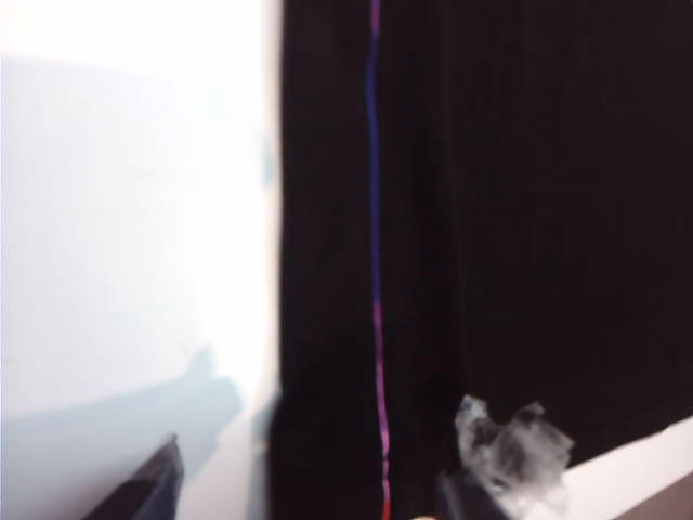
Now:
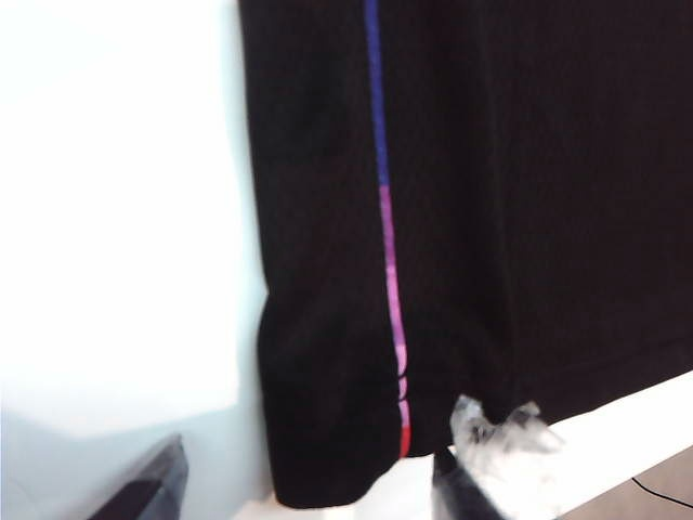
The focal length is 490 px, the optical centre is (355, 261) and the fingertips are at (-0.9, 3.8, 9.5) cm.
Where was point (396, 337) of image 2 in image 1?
[381, 424]
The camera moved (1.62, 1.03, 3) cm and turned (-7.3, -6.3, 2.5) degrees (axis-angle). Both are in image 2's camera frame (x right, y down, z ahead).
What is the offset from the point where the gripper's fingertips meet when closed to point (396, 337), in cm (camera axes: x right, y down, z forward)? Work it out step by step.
Match in image 1: (381, 424)
Lens distortion: small
Without the rotation = (381, 424) rotated by (7.3, 6.3, -2.5) degrees = (439, 356)
Shift in x = 439 - 396 = 43 px
Pixels from centre = 439 - 355 = 84 px
Depth = (focal length × move right - pixels from centre × move ahead) / shift = (490 × 1.62 - 84 × 3) / 43 = (793.8 - 252) / 43 = 541.8 / 43 = 12.6 cm
Right of the camera = (x - centre x) × depth / focal length = (396 - 355) × 12.6 / 490 = 1.1 cm
Down from the camera = (y - centre y) × depth / focal length = (337 - 261) × 12.6 / 490 = 2.0 cm
From the fingertips = (right, down, depth) - fingertips = (1.1, 2.0, 12.6) - (-0.9, 3.8, 9.5) = (2.0, -1.8, 3.1) cm
Between the fingers? no
